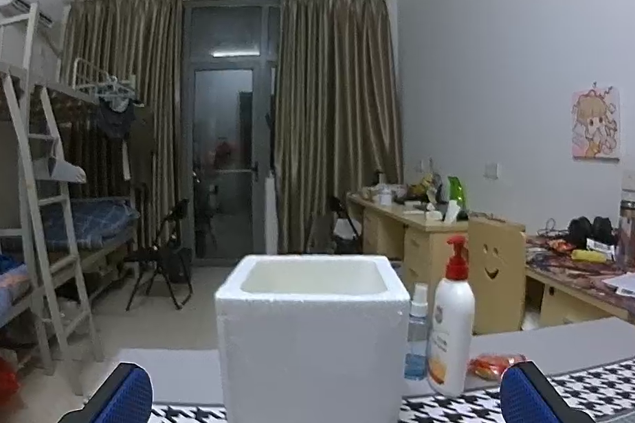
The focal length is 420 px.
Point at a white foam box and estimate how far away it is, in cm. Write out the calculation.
Pixel: (312, 332)
Edge pixels: (219, 348), (405, 348)
Size in the image = 405 − 219 = 186 px
Real size ≈ 17.3 cm
Depth = focal length × real size / size in the image = 420 × 17.3 / 186 = 39.1 cm
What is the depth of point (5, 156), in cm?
261.3
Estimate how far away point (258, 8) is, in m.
3.726
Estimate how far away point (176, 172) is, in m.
3.762
